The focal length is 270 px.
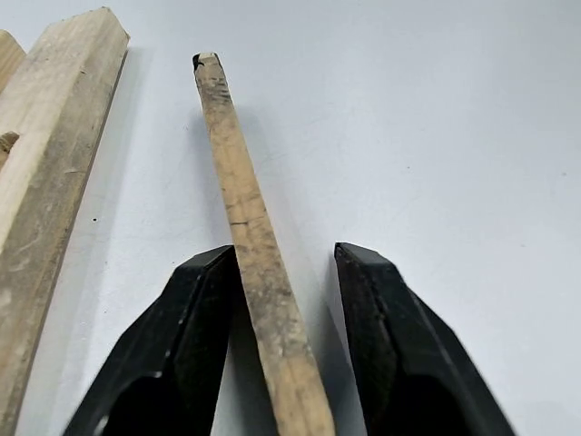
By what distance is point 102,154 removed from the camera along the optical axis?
5.40 inches

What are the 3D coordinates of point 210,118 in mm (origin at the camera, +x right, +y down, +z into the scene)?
(-28, -42, 100)

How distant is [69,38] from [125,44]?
32 millimetres

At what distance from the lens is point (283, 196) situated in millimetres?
120

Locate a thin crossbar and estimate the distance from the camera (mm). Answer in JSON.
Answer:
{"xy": [238, 182], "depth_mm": 86}

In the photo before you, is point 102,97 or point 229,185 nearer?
point 229,185

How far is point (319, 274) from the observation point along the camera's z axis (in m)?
0.102

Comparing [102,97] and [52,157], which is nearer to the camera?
[52,157]

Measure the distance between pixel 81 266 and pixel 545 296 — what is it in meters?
0.168

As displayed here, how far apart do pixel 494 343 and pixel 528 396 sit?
0.016 metres

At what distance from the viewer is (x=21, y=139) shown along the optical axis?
107 mm

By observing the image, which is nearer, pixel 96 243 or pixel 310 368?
pixel 310 368

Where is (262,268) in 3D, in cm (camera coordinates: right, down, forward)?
(-0.6, 0.8, 7.1)

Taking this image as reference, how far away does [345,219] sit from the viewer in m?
0.113

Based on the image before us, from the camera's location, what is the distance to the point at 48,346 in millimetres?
90

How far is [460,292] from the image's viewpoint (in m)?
0.096

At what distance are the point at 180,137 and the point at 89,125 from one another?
41mm

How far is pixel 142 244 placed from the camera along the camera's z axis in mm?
110
